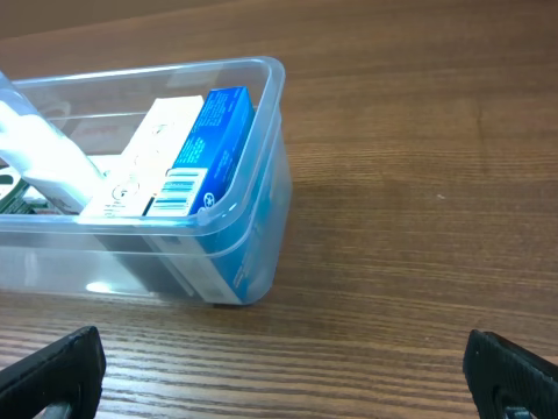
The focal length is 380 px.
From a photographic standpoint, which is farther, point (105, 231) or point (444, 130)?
point (444, 130)

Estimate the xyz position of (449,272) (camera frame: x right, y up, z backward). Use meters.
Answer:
(0.103, -0.038, -0.223)

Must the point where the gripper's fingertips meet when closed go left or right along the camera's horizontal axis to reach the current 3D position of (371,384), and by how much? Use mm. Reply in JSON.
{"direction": "right", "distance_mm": 45}

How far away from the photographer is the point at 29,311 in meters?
0.278

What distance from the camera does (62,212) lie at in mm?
238

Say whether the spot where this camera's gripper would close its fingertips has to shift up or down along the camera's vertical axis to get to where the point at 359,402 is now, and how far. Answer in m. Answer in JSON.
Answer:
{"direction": "down", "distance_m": 0.064}

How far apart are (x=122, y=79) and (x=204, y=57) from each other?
0.750 ft

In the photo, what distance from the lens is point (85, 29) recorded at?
62.2 cm

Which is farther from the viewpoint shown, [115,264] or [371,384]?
[115,264]

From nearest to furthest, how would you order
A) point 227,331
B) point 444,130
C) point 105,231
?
point 105,231 → point 227,331 → point 444,130

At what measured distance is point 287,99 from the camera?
0.375 meters

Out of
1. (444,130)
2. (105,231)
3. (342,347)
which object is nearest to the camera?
(105,231)

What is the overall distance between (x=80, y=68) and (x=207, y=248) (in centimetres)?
47.0

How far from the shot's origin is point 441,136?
0.296 m

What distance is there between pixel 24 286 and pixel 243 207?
20.2 centimetres

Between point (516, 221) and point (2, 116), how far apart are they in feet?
0.985

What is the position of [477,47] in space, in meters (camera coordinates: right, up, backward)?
(0.197, 0.161, -0.363)

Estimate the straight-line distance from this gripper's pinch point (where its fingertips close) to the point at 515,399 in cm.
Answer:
4.9

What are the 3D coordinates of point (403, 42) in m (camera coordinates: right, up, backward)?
(0.134, 0.178, -0.396)

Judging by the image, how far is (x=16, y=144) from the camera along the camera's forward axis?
0.661 feet

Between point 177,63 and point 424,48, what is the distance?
0.976 feet

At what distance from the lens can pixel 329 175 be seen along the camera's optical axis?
29.7 centimetres

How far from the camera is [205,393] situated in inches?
8.37

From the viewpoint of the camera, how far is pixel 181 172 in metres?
0.203

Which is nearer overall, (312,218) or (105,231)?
(105,231)

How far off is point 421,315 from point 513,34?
1.043ft

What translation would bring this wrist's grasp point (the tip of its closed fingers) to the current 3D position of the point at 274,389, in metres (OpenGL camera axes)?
(-0.006, -0.064, -0.111)
